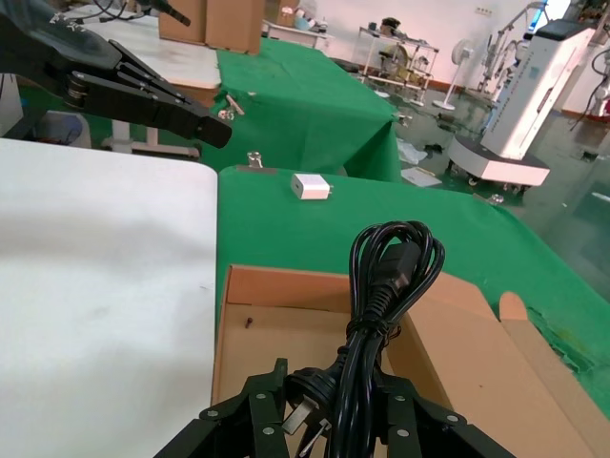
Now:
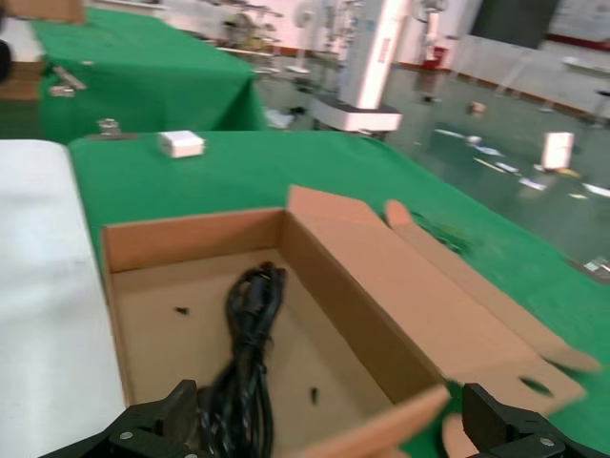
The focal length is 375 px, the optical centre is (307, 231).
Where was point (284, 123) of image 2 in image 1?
[417, 159]
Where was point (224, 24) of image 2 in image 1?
[379, 54]
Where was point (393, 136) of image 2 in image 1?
[534, 192]
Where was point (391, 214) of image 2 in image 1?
[504, 306]
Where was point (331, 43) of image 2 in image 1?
[485, 82]
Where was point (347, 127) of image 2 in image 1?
[484, 175]
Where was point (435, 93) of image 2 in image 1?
[600, 150]
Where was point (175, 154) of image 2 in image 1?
[303, 196]
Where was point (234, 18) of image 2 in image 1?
[390, 49]
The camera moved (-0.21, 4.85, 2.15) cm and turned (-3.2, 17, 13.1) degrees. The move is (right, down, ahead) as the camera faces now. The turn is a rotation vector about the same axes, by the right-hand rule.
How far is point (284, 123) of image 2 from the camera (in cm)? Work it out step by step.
Same point in image 1: (417, 159)
Lens distortion: small
Corrected for the turn = (417, 159) rotated by (3.2, -17, -13.1) degrees = (283, 130)
Shift in y = 130 − 123 = 7 px, too small to triangulate
Estimated depth ≈ 327.0 cm
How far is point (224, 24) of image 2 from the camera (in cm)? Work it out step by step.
Same point in image 1: (379, 54)
Lens distortion: small
Corrected for the turn = (379, 54) rotated by (3.2, -17, -13.1) degrees = (222, 28)
Shift in y = 28 − 24 = 4 px, too small to triangulate
Estimated depth ≈ 513.7 cm
